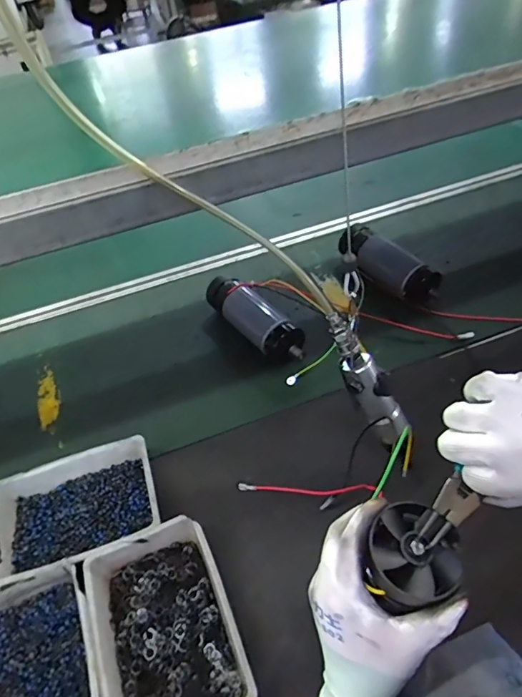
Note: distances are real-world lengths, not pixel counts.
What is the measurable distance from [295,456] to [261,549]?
12.7cm

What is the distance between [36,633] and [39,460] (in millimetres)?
253

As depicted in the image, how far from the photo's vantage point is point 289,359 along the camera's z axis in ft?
2.546

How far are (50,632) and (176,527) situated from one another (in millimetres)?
176

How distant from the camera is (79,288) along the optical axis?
1164 mm

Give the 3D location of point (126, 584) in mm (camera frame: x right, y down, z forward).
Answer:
(-161, 282, 553)

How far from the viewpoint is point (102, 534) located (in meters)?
0.606

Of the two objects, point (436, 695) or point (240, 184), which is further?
point (436, 695)

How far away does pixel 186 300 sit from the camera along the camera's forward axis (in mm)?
999

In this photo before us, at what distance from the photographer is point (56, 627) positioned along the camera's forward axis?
534mm

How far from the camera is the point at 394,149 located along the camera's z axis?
49.1cm

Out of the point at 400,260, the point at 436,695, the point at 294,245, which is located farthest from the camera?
the point at 294,245

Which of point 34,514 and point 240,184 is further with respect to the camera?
point 34,514

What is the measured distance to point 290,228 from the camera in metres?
1.157

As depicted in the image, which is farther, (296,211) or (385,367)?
(296,211)

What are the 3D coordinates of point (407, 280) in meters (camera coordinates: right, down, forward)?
(0.275, -0.128, 0.866)

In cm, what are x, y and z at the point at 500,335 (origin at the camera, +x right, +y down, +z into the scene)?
(38.9, -2.1, 75.0)

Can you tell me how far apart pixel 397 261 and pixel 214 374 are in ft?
1.374

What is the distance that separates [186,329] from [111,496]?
353mm

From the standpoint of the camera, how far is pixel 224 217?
445mm

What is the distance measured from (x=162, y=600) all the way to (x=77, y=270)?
851 millimetres

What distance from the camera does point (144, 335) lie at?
897 mm

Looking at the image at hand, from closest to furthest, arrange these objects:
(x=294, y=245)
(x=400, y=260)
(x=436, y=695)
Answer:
(x=436, y=695)
(x=400, y=260)
(x=294, y=245)
